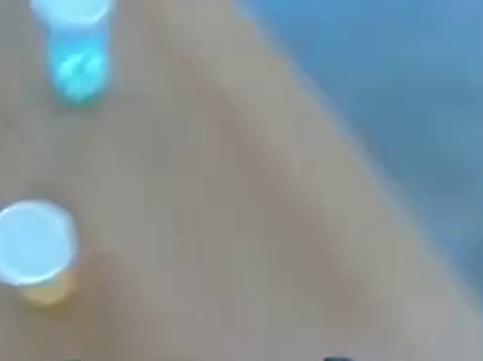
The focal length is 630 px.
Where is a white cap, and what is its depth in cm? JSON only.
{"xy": [29, 250], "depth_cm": 19.3}
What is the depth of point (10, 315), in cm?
24.8
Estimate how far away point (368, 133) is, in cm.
138.7
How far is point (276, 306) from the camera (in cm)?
25.9
